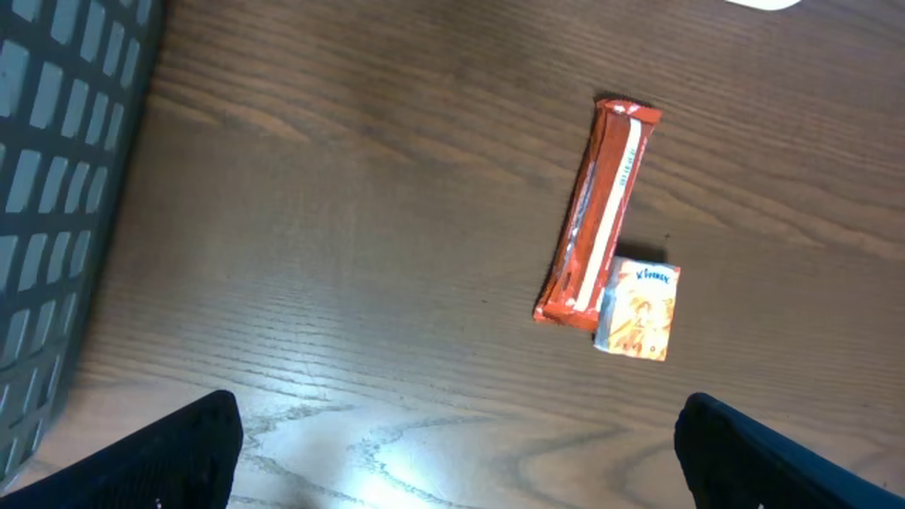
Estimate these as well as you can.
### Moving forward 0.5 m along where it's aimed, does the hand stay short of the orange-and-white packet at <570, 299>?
nope

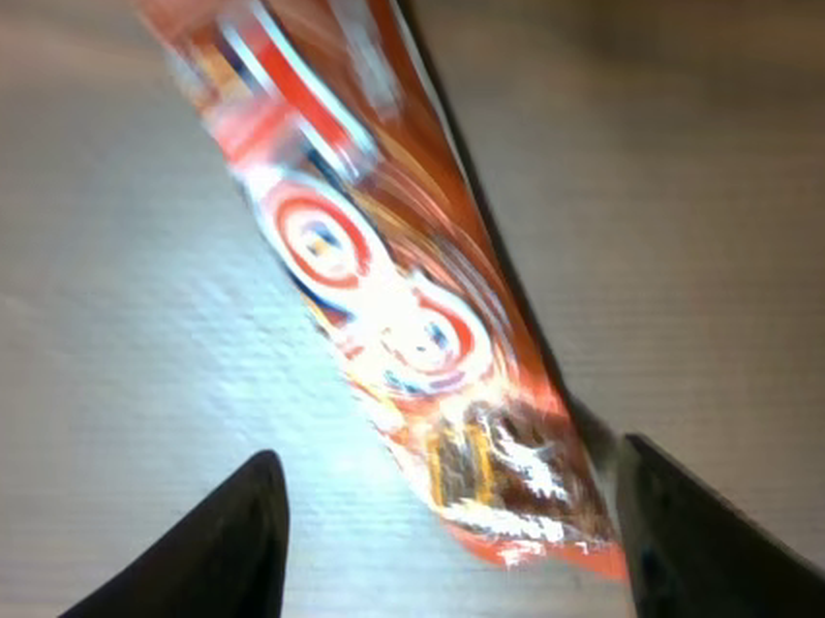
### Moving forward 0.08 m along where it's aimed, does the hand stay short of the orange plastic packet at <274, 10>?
nope

